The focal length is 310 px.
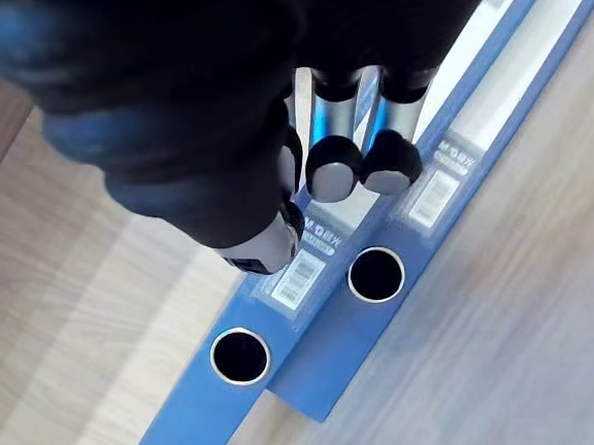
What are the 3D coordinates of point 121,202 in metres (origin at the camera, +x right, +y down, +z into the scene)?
(-0.040, -0.004, 0.068)

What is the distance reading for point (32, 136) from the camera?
0.939 feet

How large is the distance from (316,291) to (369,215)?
54mm

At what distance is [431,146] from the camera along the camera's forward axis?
0.573 ft

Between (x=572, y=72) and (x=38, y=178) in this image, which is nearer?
(x=572, y=72)

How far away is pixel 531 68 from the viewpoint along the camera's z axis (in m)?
0.176

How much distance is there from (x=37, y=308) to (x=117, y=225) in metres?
0.116

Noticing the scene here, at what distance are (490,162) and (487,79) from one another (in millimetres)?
45

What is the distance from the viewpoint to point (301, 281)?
0.601ft

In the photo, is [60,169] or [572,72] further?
[60,169]

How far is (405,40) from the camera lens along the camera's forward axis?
7.9cm

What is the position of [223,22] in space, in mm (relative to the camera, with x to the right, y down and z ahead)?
(-11, -29, 44)

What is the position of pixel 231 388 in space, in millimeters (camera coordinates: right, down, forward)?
(-37, 93, 171)

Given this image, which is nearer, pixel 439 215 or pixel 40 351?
pixel 439 215

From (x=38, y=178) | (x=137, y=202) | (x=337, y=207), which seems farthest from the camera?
(x=38, y=178)

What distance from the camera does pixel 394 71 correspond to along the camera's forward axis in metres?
0.098

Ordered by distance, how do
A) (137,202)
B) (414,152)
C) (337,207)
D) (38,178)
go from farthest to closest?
(38,178), (337,207), (414,152), (137,202)

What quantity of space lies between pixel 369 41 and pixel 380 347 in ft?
0.562

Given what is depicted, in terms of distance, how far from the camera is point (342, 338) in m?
0.187

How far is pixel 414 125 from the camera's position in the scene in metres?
0.131

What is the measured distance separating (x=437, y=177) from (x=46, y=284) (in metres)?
0.362

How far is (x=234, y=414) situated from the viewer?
0.561 feet

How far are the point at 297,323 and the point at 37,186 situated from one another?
0.964 feet
